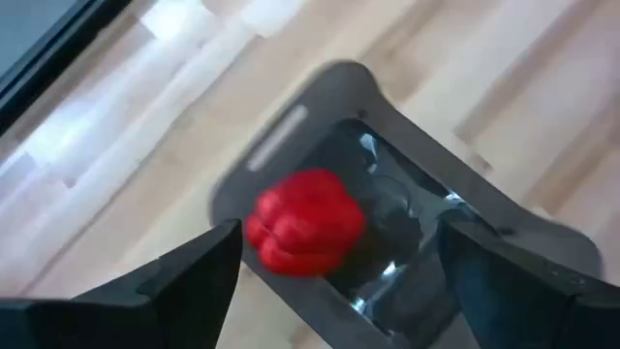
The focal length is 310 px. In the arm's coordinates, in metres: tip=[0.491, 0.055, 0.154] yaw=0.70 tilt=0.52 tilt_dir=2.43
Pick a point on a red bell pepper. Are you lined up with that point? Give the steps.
Red bell pepper: pixel (305, 222)
Spot straight below the gripper: (342, 231)
Offset right in the picture ≈ -0.023 m
Offset up in the picture ≈ 0.006 m
Picture right, in the arm's axes = (cos(yaw), sin(yaw)) = (cos(0.70), sin(0.70)) = (0.765, 0.644)
Picture up, in the arm's axes = (-sin(yaw), cos(yaw)) = (-0.644, 0.765)
Move = offset right × picture right + offset up × picture up = -0.023 × (0.765, 0.644) + 0.006 × (-0.644, 0.765) = (-0.021, -0.010) m
Goal = tip + move = (0.491, 0.055) + (-0.021, -0.010) = (0.470, 0.045) m
Length of the move = √((-0.021)² + (-0.010)²) = 0.023 m
Lined up (within 0.02 m)? 0.023 ≥ 0.02, so no
